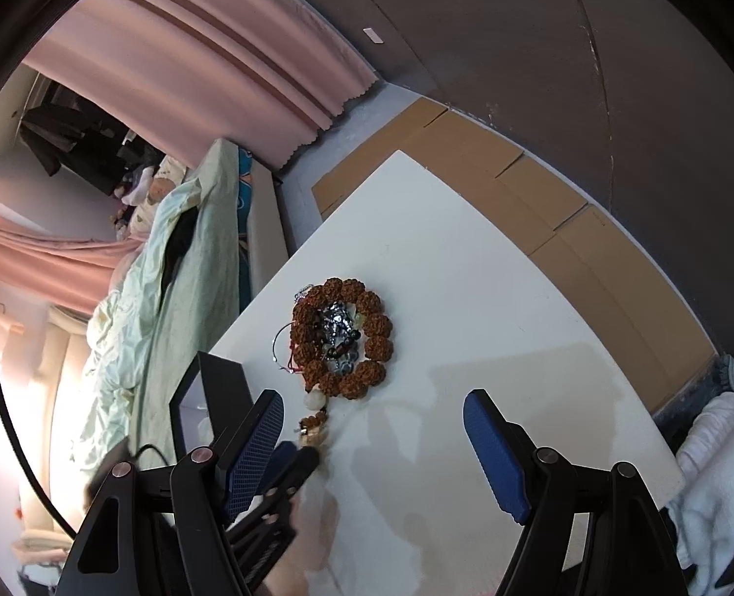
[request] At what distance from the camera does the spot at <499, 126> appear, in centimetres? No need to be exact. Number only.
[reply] 74
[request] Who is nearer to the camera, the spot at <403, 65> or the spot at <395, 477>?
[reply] spot at <395, 477>
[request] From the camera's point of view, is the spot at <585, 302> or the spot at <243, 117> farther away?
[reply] spot at <243, 117>
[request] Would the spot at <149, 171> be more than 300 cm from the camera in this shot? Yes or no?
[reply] No.
